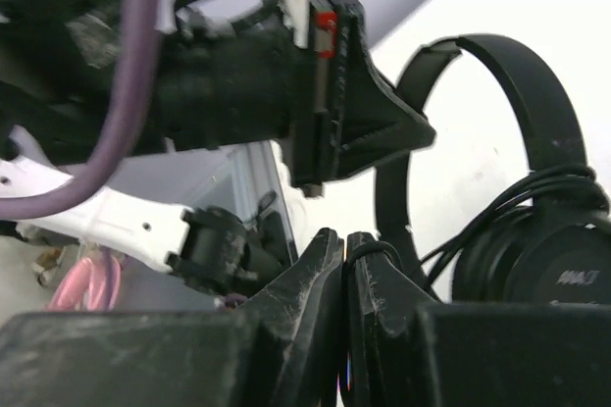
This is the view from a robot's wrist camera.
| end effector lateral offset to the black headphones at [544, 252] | right by 71 millimeters |
